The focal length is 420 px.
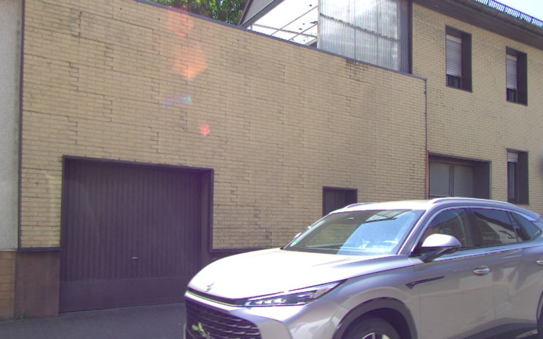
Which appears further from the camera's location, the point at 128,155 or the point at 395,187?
the point at 395,187

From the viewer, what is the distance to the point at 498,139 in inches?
489

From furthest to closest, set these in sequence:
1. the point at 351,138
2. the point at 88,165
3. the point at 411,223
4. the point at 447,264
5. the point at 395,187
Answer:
the point at 395,187
the point at 351,138
the point at 88,165
the point at 411,223
the point at 447,264

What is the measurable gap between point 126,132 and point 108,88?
2.18 feet

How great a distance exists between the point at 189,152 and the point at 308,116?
8.77ft

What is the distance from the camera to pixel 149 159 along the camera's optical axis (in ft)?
20.8

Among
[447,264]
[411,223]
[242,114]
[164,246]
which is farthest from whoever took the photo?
[242,114]

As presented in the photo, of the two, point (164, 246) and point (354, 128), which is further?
point (354, 128)

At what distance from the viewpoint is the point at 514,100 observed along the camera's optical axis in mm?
13046

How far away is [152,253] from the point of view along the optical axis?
6600mm

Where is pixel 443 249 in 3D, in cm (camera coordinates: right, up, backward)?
(150, -68, -391)

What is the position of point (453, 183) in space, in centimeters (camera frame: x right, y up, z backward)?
(478, -39, -1189)

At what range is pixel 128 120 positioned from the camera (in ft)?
20.2

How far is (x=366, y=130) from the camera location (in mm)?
9208

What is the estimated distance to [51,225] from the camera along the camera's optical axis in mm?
5381

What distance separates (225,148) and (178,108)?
1.02m

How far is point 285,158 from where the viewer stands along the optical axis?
314 inches

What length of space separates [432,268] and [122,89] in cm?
475

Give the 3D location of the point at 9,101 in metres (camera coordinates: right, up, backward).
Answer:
(-3.41, 0.86, -5.21)

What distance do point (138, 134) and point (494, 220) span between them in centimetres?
467

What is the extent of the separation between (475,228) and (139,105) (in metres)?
4.68

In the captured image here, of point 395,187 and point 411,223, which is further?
point 395,187

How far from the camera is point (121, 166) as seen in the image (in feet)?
21.0
